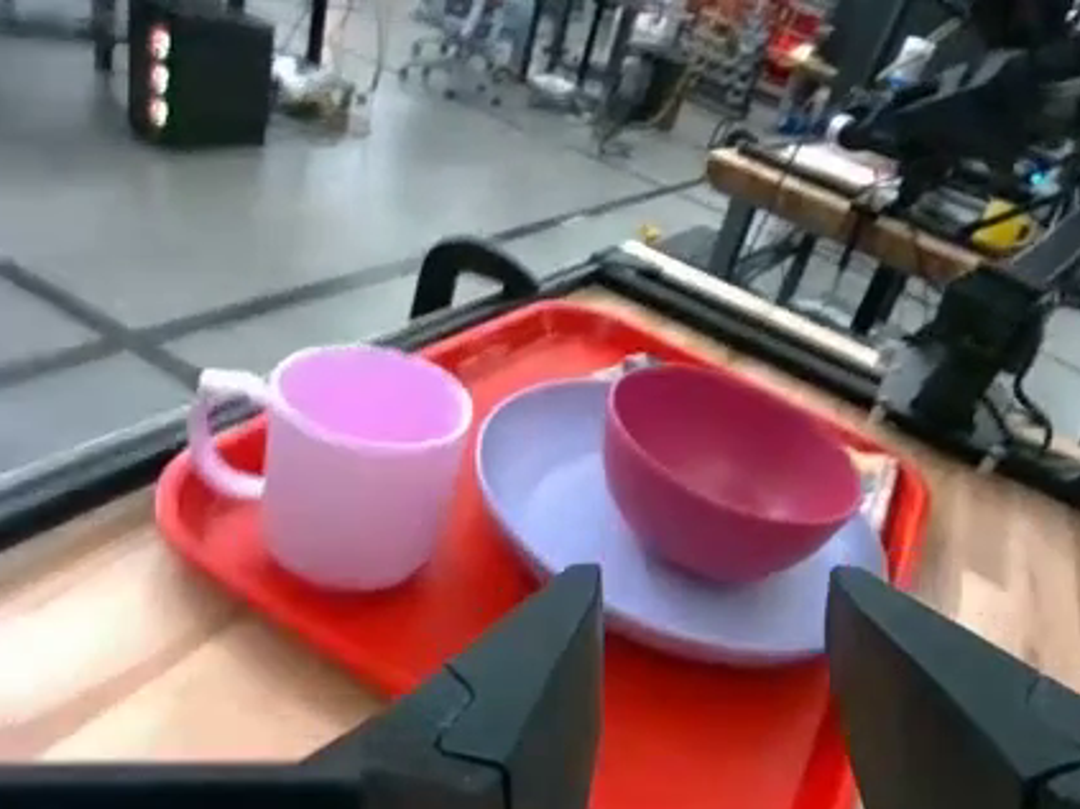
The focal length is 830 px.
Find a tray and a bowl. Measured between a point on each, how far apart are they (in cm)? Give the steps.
Tray: at (723, 794), depth ≈ 35.7 cm
Bowl: at (711, 424), depth ≈ 51.6 cm
Offset across the image ≈ 16.8 cm
Depth offset = 51.6 − 35.7 = 15.9 cm
Total distance = √(offset across the image² + depth offset²) = √(16.8² + 15.9²) = 23.1 cm
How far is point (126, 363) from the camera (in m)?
1.98
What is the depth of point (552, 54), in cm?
528.3
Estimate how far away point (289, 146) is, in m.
3.71
